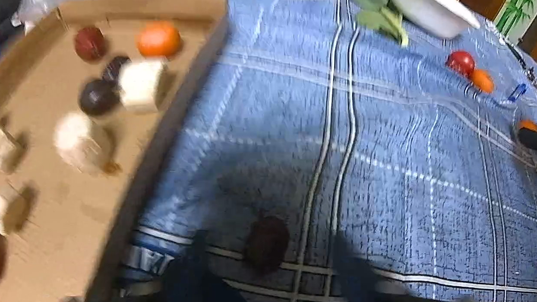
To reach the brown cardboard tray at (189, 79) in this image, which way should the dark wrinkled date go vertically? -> up
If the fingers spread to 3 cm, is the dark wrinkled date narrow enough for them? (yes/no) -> yes
